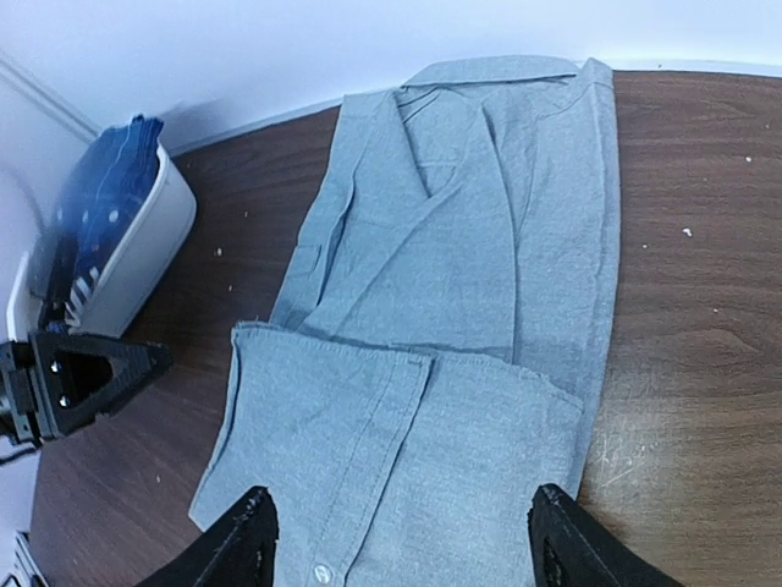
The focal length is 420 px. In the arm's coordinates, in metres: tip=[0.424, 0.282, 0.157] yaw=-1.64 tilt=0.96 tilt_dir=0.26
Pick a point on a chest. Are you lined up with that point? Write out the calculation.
Chest: at (403, 453)
Spot straight below the gripper: (507, 494)
Error right in the picture ≈ -0.059 m
Error up in the picture ≈ 0.028 m
Picture right, in the arm's axes = (cos(yaw), sin(yaw)) = (cos(-1.64), sin(-1.64)) = (-0.069, -0.998)
Picture up, in the arm's axes = (-sin(yaw), cos(yaw)) = (0.998, -0.069)
Move = error right · picture right + error up · picture up = -0.059 · (-0.069, -0.998) + 0.028 · (0.998, -0.069) = (0.032, 0.057) m
Target = tip + move = (0.424, 0.282) + (0.032, 0.057) = (0.456, 0.339) m
Length of the move = √(0.032² + 0.057²) = 0.065 m
Lined up (within 0.02 m)? 0.065 ≥ 0.02, so no
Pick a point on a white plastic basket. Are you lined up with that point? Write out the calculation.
White plastic basket: at (147, 245)
Spot straight below the gripper: (507, 494)
Error right in the picture ≈ -0.331 m
Error up in the picture ≈ 0.228 m
Picture right, in the arm's axes = (cos(yaw), sin(yaw)) = (cos(-1.64), sin(-1.64)) = (-0.069, -0.998)
Picture up, in the arm's axes = (-sin(yaw), cos(yaw)) = (0.998, -0.069)
Move = error right · picture right + error up · picture up = -0.331 · (-0.069, -0.998) + 0.228 · (0.998, -0.069) = (0.250, 0.315) m
Target = tip + move = (0.424, 0.282) + (0.250, 0.315) = (0.674, 0.597) m
Length of the move = √(0.250² + 0.315²) = 0.402 m
Lined up (within 0.02 m)? 0.402 ≥ 0.02, so no
